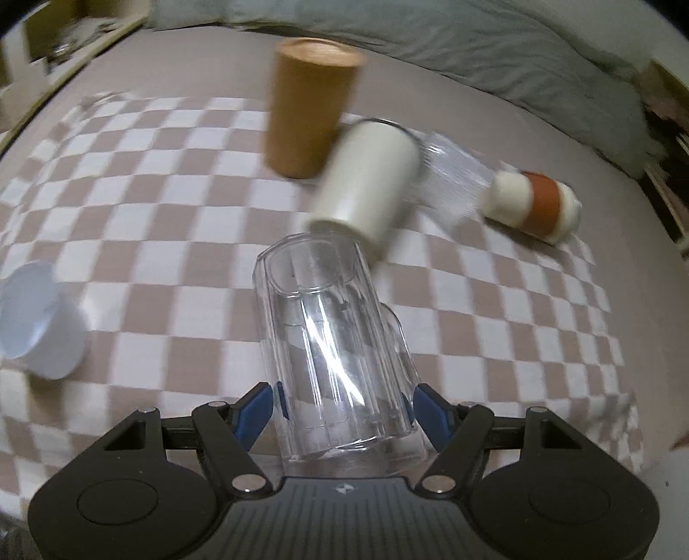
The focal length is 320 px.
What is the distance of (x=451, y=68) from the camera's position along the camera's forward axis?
0.674 meters

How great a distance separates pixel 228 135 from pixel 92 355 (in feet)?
0.798

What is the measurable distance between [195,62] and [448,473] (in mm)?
720

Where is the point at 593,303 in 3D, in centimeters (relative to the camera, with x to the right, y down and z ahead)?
(32.7, -1.4, 32.6)

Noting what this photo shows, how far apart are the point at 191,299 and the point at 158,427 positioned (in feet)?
0.478

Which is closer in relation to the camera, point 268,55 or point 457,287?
point 457,287

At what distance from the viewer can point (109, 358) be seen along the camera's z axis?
0.174m

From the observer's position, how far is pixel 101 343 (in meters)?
0.175

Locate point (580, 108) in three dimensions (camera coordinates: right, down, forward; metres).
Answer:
(0.836, -0.724, 0.719)

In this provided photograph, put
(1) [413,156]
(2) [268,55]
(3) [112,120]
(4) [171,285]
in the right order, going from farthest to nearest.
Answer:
(2) [268,55], (3) [112,120], (1) [413,156], (4) [171,285]

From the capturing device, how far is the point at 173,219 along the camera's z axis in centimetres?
22.6

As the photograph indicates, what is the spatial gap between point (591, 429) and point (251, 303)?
0.409 metres

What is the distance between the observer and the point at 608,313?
332 mm

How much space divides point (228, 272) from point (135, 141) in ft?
0.664

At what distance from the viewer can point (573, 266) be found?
1.118ft

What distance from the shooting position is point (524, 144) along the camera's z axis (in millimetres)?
618

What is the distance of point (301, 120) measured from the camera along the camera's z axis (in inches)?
8.66

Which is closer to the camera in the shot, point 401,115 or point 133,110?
point 133,110

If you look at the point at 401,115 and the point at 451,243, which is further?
the point at 401,115

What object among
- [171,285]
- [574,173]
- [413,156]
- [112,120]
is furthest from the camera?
[574,173]

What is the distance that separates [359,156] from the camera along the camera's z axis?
217 millimetres

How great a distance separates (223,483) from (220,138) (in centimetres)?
31.7

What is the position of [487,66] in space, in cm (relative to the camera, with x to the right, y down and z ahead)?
(42.6, -73.1, 66.7)
